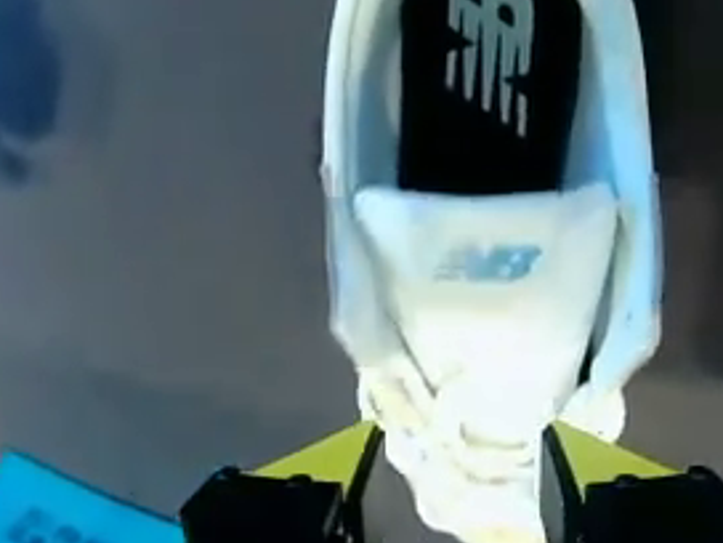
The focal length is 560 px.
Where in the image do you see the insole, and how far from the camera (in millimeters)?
(477,49), 167 millimeters

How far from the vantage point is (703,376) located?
9.17 inches

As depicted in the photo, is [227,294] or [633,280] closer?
[633,280]

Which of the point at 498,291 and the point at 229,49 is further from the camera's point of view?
the point at 229,49

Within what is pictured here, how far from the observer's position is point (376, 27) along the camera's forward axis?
5.53 inches

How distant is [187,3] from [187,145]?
0.069m

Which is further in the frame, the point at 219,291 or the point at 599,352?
the point at 219,291

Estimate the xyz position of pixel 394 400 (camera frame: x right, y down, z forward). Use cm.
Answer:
(0.9, 4.0, 17.1)

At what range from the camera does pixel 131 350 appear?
34.0 centimetres

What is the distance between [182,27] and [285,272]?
0.130 m

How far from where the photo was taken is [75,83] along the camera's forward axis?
10.91 inches

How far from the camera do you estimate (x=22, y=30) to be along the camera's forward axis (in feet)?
0.911

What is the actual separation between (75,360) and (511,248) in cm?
34.7

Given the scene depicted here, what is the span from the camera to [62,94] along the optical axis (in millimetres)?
283

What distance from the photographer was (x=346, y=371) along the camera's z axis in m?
0.291

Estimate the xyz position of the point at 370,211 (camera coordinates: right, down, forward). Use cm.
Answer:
(0.2, -1.5, 14.4)

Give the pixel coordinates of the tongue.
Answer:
[485,272]

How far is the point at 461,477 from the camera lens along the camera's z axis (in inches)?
7.37

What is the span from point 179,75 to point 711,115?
0.797ft
